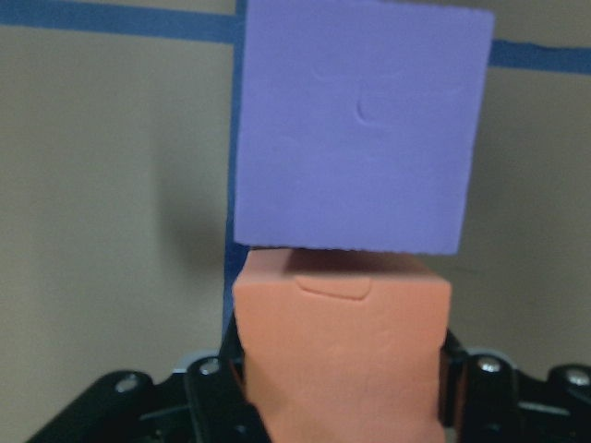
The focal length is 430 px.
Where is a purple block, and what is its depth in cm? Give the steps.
Position in the image: (362, 89)
Endpoints: (240, 117), (475, 134)
Apparent size = sqrt((475 - 240)^2 + (134 - 117)^2) = 236 px
True size: about 5.4 cm
Distance from the camera = focal length * true size / apparent size = 430 * 5.4 / 236 = 9.8 cm
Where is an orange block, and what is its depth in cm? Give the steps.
Position in the image: (342, 328)
Endpoints: (243, 346), (440, 346)
Apparent size = 440 - 243 = 197 px
True size: about 5.5 cm
Distance from the camera = focal length * true size / apparent size = 430 * 5.5 / 197 = 12.0 cm
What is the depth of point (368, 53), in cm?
9.6
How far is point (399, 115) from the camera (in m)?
0.099
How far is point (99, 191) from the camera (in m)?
0.166
